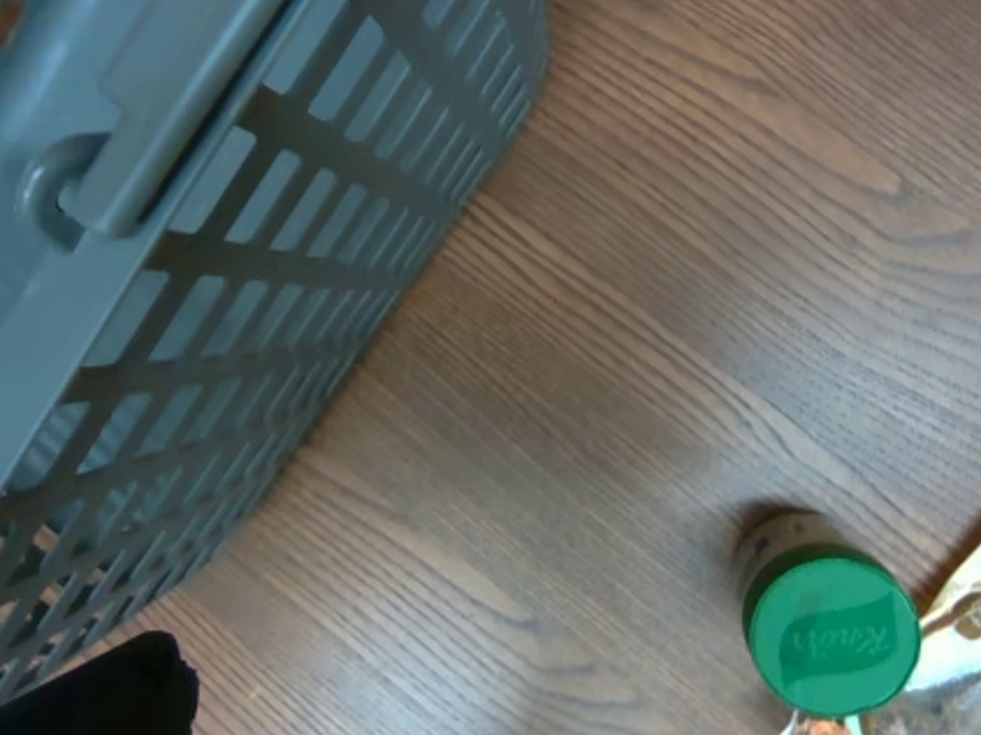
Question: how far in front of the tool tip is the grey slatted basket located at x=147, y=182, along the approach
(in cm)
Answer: 7.0 cm

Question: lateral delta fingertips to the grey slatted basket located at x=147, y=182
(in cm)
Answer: 7.4 cm to the left

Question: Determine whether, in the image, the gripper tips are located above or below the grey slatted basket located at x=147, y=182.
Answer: below

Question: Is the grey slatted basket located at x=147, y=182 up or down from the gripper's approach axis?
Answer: up

